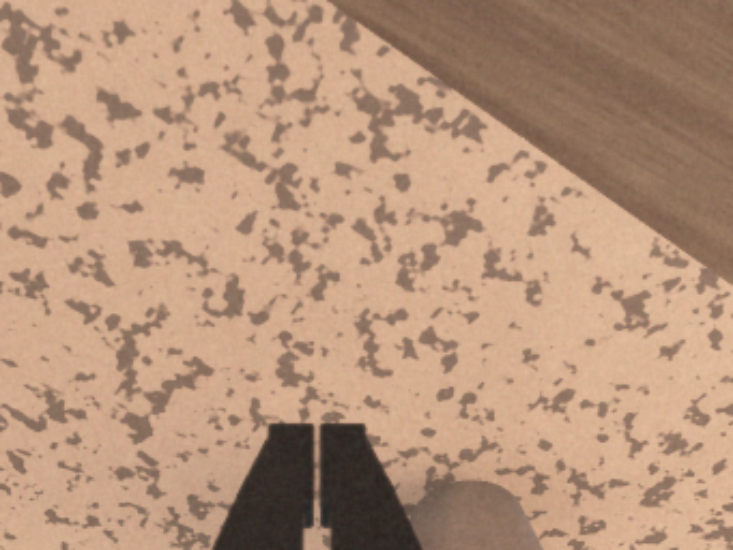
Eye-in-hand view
[INFO] the spot at [605, 516] left-right relation to gripper: right
[INFO] forward gap from fingertips along the gripper's pointing direction to the spot at [605, 516] (inches): 4
[INFO] vertical gripper jog to the spot at [605, 516] in wrist frame (inches; count up as positive): -6
